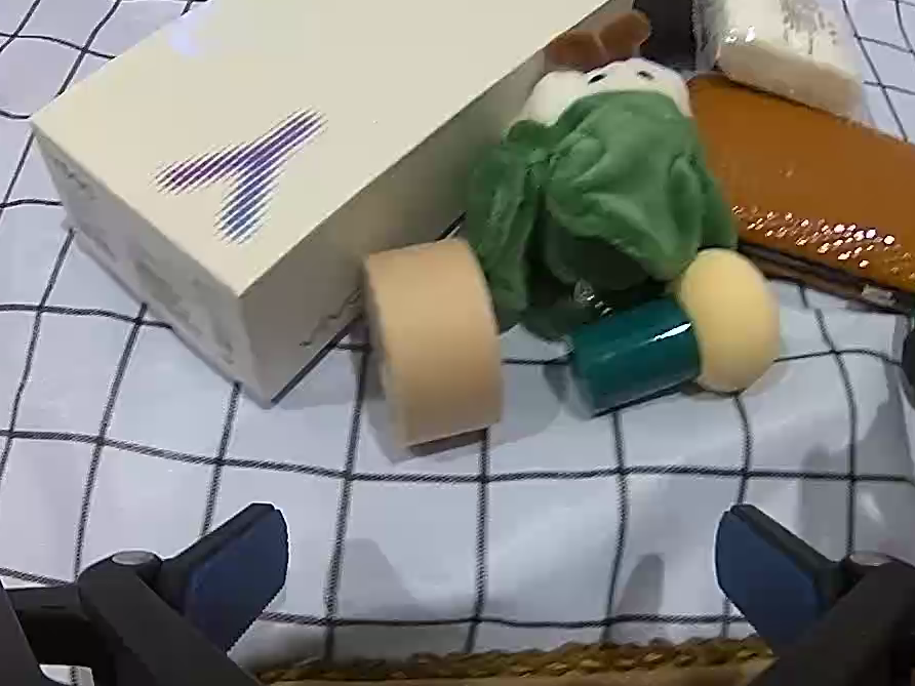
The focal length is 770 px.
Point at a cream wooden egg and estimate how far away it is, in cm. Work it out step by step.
Location: (732, 321)
Opposite edges: (715, 250), (749, 387)
Apparent size = √((749 - 715)² + (387 - 250)²) = 141 px
Actual size ≈ 3.8 cm
Distance from the camera = focal length · actual size / apparent size = 770 · 3.8 / 141 = 20.8 cm
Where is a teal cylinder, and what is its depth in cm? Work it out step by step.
Location: (630, 357)
Opposite edges: (571, 375), (695, 336)
Apparent size = √((695 - 571)² + (375 - 336)²) = 130 px
Actual size ≈ 3.3 cm
Distance from the camera = focal length · actual size / apparent size = 770 · 3.3 / 130 = 19.5 cm
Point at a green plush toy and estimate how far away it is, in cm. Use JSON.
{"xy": [599, 183], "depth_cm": 17.8}
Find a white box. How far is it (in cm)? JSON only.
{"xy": [317, 131], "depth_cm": 17.8}
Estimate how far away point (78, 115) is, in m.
0.172
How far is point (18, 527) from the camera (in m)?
0.172
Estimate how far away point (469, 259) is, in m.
0.174
